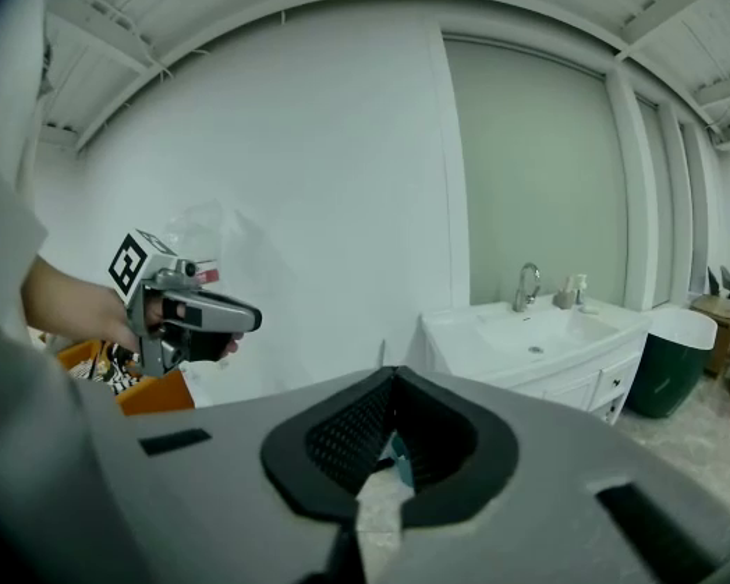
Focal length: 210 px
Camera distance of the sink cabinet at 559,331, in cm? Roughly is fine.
85 centimetres

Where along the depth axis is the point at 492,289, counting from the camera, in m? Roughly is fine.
1.09 metres

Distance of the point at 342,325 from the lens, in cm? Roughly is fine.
111 centimetres

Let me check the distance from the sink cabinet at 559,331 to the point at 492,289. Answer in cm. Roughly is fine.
44 centimetres

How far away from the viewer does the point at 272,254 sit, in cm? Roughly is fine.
107 centimetres

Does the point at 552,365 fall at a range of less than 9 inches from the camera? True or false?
false

